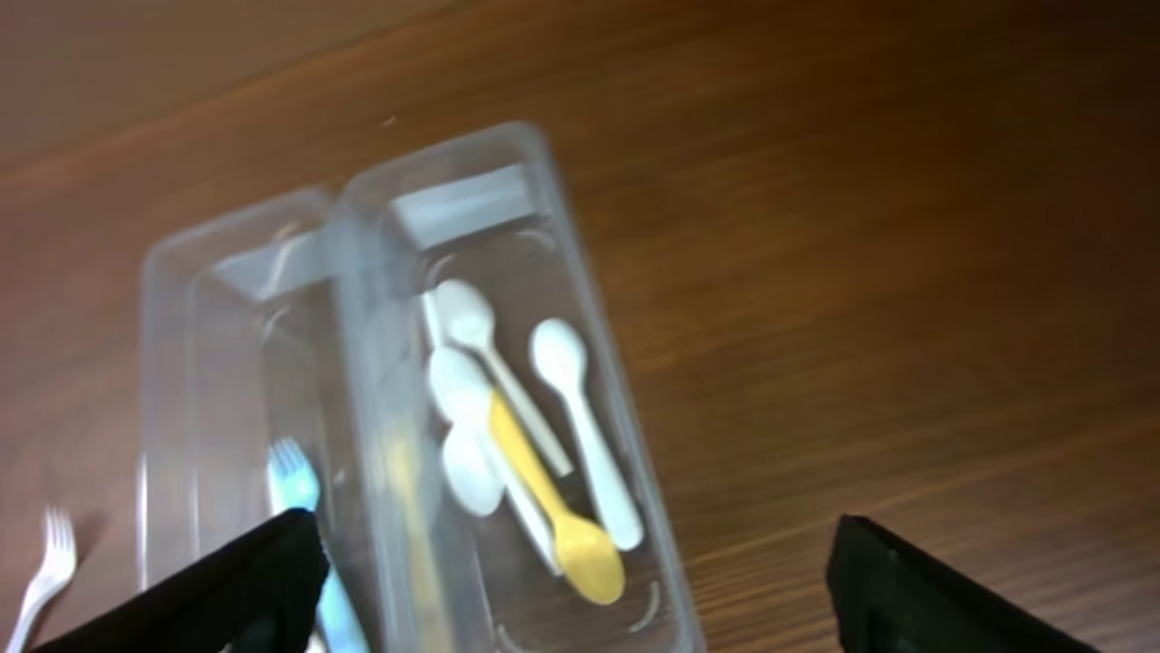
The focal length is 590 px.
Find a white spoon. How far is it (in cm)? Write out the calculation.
Location: (557, 345)
Opposite edges: (547, 320), (623, 551)
Size in pixels = √((623 - 547)² + (551 - 320)²) = 243 px
Real size ≈ 15.6 cm
Distance from the camera = focal length × real size / size in pixels = 590 × 15.6 / 243 = 37.9 cm
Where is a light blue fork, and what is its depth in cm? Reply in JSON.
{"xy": [292, 479], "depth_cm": 39.7}
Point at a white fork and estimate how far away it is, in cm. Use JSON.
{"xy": [58, 565], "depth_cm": 40.7}
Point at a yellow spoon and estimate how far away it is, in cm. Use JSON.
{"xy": [586, 552], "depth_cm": 34.7}
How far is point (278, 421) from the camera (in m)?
0.422
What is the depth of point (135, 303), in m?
0.477
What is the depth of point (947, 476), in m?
0.348
